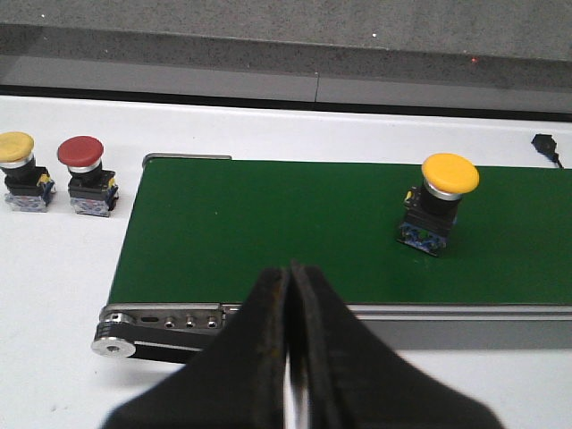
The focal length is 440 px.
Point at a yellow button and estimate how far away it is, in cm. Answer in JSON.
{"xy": [450, 172], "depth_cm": 31.2}
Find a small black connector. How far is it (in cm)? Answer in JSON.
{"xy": [545, 145], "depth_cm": 55.3}
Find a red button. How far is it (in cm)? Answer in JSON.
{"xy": [80, 151], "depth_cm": 38.9}
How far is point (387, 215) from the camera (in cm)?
37.1
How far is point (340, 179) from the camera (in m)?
0.398
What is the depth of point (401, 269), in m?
0.333
